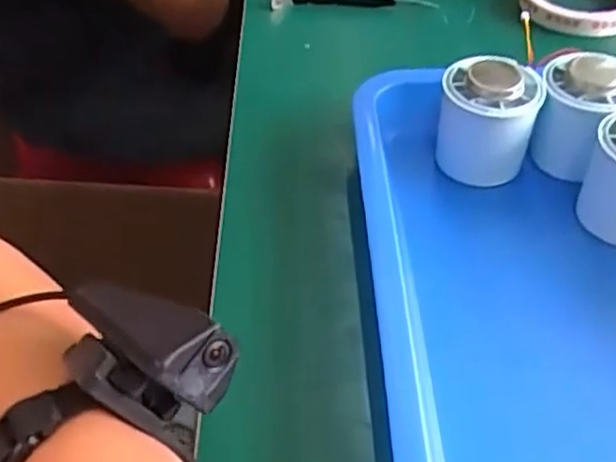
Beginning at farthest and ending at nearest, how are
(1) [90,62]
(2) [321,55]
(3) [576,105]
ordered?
(1) [90,62]
(2) [321,55]
(3) [576,105]

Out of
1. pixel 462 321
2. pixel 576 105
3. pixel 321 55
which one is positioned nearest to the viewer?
pixel 576 105

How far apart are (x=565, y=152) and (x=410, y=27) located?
19.9 cm

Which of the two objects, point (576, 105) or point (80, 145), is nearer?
point (576, 105)

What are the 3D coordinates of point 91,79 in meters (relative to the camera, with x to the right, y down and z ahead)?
(-0.259, -0.179, 0.893)

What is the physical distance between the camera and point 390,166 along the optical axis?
0.45m

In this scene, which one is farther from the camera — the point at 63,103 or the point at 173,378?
the point at 63,103

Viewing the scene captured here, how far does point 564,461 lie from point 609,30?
0.31 meters

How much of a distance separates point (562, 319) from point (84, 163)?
733 millimetres

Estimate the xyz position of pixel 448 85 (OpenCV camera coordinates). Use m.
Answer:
(0.077, -0.078, 0.396)

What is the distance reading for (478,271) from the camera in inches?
17.58

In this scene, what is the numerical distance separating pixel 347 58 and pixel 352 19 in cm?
4.8

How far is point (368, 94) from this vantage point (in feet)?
1.42

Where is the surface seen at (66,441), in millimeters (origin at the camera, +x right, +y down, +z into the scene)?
(-79, 69, 232)

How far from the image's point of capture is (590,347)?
1.374 feet

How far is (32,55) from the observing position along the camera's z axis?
876 mm

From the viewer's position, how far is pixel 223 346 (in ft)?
0.80

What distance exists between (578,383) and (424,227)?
0.14 meters

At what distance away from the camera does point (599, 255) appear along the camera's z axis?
1.302 feet

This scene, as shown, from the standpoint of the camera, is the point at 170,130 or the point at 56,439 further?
the point at 170,130

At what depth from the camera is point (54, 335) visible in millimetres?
294

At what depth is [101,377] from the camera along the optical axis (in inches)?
9.28
